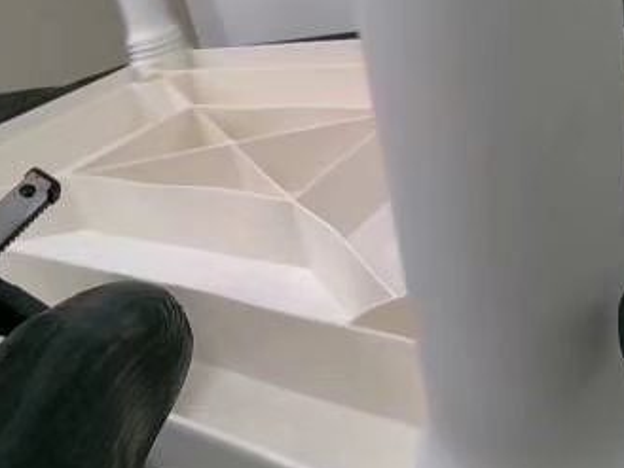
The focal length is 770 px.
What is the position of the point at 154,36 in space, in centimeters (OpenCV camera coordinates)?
(-11.9, -15.0, 58.6)

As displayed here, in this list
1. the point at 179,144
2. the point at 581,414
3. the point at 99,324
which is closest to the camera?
the point at 99,324

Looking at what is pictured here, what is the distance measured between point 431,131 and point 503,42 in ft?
0.048

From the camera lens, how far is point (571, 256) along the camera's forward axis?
102 mm

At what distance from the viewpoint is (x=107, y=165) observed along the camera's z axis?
1.383 feet

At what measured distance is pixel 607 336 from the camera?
0.107 metres

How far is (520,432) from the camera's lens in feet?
0.371

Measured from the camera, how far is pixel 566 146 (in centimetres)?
9.8

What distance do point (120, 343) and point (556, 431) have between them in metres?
0.066

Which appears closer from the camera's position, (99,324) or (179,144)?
(99,324)

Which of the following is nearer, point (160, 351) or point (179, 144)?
point (160, 351)

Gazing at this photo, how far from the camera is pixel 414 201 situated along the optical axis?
107 mm

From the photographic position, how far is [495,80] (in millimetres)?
95

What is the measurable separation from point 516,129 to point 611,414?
0.149ft

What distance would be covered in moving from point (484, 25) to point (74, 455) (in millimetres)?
66

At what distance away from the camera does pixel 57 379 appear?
0.228 feet

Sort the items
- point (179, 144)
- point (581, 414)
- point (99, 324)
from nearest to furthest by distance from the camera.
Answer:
point (99, 324) → point (581, 414) → point (179, 144)

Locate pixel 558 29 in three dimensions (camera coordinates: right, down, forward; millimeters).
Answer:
(31, -25, 94)

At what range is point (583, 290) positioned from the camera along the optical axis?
0.340ft

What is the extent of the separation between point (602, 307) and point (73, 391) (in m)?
0.071

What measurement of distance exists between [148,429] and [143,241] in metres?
0.288

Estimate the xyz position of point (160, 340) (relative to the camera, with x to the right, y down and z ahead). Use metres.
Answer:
(-0.017, 0.012, 0.090)
